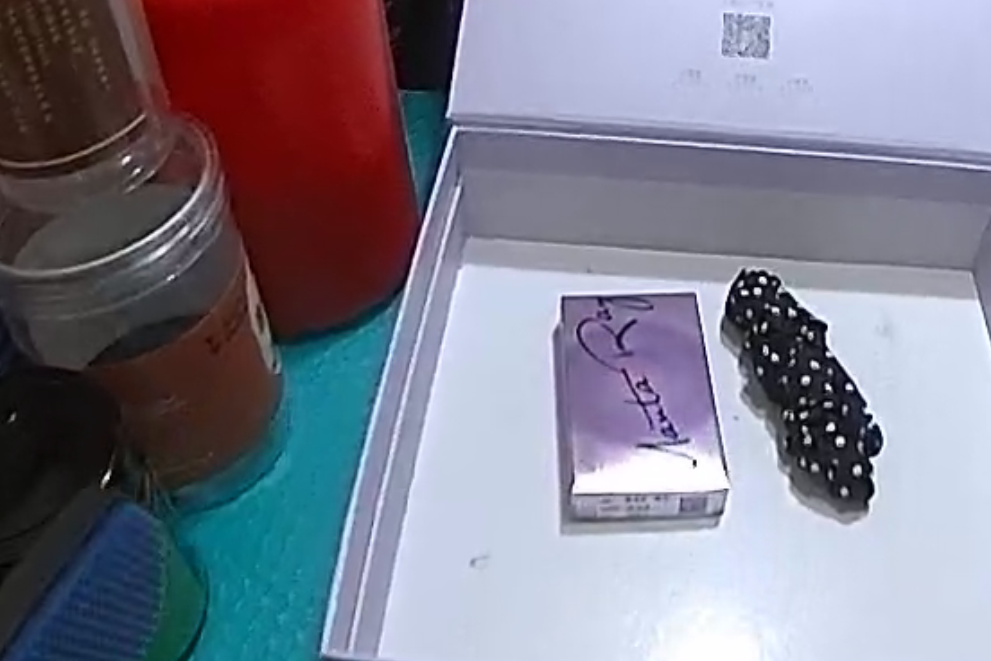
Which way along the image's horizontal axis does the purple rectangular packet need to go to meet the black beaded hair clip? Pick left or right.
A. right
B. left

A

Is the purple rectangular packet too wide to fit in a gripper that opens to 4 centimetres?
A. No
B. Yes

B

